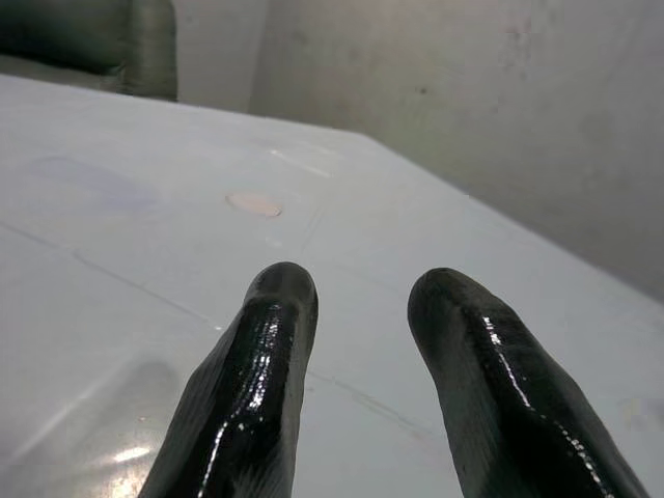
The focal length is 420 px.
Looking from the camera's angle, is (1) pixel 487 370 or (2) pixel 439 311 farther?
(2) pixel 439 311

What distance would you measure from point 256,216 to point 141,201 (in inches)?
3.58

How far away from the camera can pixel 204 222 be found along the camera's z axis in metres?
0.325

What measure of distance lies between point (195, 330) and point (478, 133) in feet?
2.791

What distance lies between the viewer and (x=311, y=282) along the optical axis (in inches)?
3.74

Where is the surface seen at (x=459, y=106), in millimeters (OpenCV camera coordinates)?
(275, -323, 945)

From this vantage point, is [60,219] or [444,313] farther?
[60,219]

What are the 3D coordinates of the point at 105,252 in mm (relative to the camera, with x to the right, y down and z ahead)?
(-141, 2, 255)

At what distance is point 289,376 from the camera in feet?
0.212

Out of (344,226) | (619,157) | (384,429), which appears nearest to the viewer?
(384,429)

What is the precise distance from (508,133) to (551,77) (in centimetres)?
12.7

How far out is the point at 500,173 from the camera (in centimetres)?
88.9

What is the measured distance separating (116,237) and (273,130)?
18.77 inches

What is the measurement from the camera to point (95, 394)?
165 millimetres

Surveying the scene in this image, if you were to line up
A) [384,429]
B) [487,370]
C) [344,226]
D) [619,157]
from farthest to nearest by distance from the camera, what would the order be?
[619,157], [344,226], [384,429], [487,370]

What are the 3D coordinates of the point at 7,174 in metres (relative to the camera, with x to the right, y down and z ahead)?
(-0.248, -0.057, 0.315)

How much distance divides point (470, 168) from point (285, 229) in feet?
2.272

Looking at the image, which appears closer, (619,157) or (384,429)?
(384,429)

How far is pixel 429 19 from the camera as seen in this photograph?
0.999 meters

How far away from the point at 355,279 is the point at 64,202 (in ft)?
0.702

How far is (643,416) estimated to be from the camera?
0.805ft

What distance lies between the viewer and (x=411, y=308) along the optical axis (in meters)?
0.105

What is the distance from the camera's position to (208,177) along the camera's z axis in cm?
41.6
